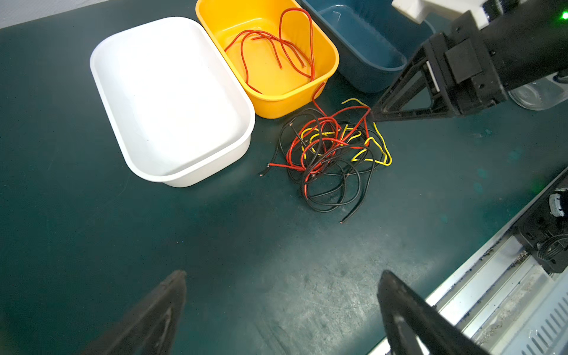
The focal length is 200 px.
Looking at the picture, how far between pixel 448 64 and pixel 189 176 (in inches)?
10.83

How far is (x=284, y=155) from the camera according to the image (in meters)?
0.312

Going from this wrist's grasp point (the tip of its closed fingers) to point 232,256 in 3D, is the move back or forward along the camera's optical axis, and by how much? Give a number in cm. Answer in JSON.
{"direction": "forward", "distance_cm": 16.7}

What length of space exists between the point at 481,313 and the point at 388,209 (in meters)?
0.159

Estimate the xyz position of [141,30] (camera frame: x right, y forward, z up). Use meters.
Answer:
(-0.213, 0.303, 0.201)

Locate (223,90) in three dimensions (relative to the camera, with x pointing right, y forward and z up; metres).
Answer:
(-0.097, 0.338, 0.128)

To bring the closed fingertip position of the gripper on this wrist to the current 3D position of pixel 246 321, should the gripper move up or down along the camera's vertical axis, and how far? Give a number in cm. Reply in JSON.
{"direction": "down", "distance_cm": 11.7}

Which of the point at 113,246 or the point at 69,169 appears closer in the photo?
the point at 113,246

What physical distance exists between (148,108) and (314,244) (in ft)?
1.084

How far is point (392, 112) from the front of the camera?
21.4 cm

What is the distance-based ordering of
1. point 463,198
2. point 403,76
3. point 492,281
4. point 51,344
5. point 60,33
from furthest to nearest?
point 60,33
point 463,198
point 492,281
point 51,344
point 403,76

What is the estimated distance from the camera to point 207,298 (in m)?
0.243

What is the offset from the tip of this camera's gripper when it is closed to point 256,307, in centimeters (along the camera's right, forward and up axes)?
(-2.8, 14.9, -10.5)

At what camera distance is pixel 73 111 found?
31.9 cm

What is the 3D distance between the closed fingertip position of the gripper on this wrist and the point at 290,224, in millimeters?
187

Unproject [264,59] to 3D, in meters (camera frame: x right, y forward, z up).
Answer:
(-0.030, 0.380, 0.200)

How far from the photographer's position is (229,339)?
0.230 m

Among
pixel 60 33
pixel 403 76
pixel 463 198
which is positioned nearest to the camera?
pixel 403 76

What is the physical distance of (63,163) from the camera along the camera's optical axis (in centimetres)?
28.9

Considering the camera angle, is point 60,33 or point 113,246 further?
point 60,33

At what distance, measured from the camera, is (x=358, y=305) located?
251 millimetres

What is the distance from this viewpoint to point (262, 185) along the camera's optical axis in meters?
0.297

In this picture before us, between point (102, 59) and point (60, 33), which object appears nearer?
point (102, 59)

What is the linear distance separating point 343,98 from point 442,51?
201 mm

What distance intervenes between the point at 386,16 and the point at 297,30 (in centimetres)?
18.7

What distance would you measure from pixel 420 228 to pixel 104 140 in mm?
493

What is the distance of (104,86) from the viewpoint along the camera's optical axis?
0.265 meters
